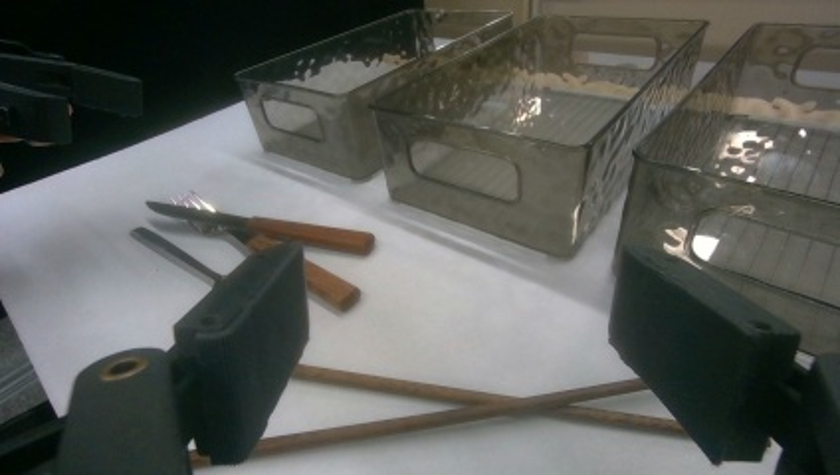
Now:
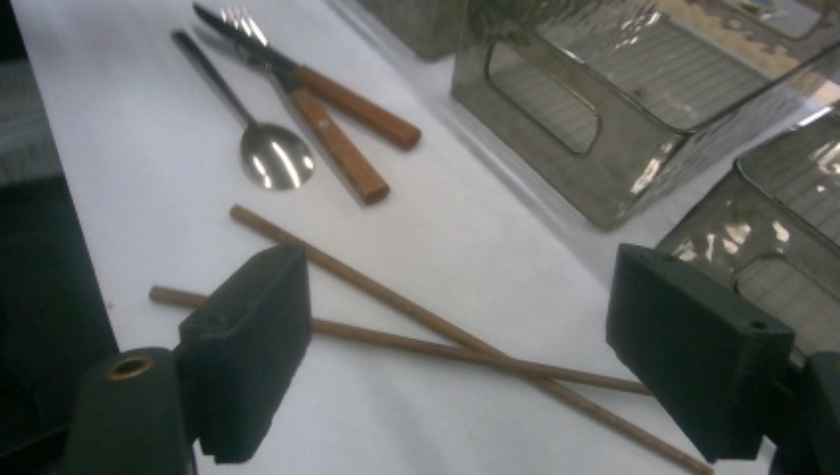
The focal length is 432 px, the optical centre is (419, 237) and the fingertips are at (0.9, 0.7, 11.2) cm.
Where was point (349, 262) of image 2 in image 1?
[341, 367]
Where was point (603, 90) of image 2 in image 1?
[508, 139]
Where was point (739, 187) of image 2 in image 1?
[647, 168]
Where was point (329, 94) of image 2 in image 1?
[283, 232]
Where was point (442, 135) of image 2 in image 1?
[393, 232]
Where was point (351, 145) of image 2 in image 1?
[314, 266]
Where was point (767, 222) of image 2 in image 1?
[684, 187]
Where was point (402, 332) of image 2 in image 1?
[410, 412]
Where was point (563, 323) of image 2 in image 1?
[562, 349]
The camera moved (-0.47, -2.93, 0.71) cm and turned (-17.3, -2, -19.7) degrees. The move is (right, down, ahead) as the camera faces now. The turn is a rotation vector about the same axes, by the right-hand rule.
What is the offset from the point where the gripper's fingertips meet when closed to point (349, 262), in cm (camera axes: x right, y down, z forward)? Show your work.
Match in image 1: (341, 367)
Lens distortion: small
Without the rotation = (341, 367) rotated by (17.3, 2, 19.7) degrees = (343, 205)
Shift in y = 205 − 262 = -57 px
Pixels from centre = 205 − 237 = -32 px
Depth = (focal length × move down − pixels from centre × move ahead) ÷ shift = (432 × (-2.93) − (-32) × 0.71) ÷ (-57) = (-1265.76 − (-22.72)) ÷ (-57) = -1243.04 ÷ (-57) = 21.8 cm
Right of the camera = (x − centre x) × depth ÷ focal length = (349 − 419) × 21.8 ÷ 432 = -3.5 cm
Down from the camera = (y − centre y) × depth ÷ focal length = (262 − 237) × 21.8 ÷ 432 = 1.3 cm
Offset = (right, down, depth) − fingertips = (-3.5, 1.3, 21.8) − (0.9, 0.7, 11.2) = (-4.4, 0.6, 10.6) cm
Would closing now pinch that exact spot? no
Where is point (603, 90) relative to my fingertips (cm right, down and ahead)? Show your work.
Match in image 1: (508, 139)
Lens distortion: small
Without the rotation = (508, 139) rotated by (17.3, 2, 19.7) degrees = (590, 33)
Shift in y = 33 − 90 = -57 px
Pixels from centre = 33 − 237 = -204 px
Depth = (focal length × move down − pixels from centre × move ahead) ÷ shift = (432 × (-2.93) − (-204) × 0.71) ÷ (-57) = (-1265.76 − (-144.84)) ÷ (-57) = -1120.92 ÷ (-57) = 19.7 cm
Right of the camera = (x − centre x) × depth ÷ focal length = (603 − 419) × 19.7 ÷ 432 = 8.4 cm
Down from the camera = (y − centre y) × depth ÷ focal length = (90 − 237) × 19.7 ÷ 432 = -6.7 cm
Offset = (right, down, depth) − fingertips = (8.4, -6.7, 19.7) − (0.9, 0.7, 11.2) = (7.5, -7.4, 8.5) cm
Would closing now pinch that exact spot? no
